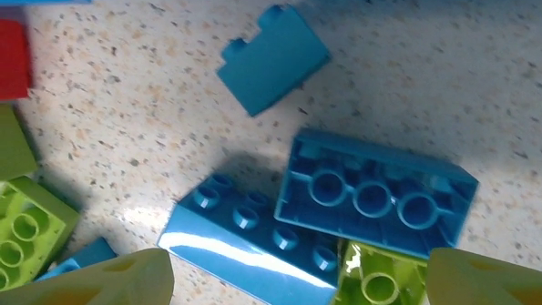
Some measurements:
Question: With the small blue brick at (273,56) as the goal, is the required motion of the upside-down blue brick at (373,194) to the left or to the right in the image?
Answer: Left

Question: To get the small blue brick at (273,56) to the studs-up blue brick at (250,245), which way does it have to go in the frame: down or up?
Answer: Down

Question: Would a 26 millimeters forward shift leave the gripper's fingertips beyond the small blue brick at (273,56)?
Answer: No

Question: The upside-down blue brick at (373,194) is where the studs-up blue brick at (250,245) has to end up. Which way does it move, left or right?
Answer: Right

Question: Which direction in the image, down or up, should the upside-down blue brick at (373,194) be moved toward the studs-up blue brick at (250,245)?
Answer: Down

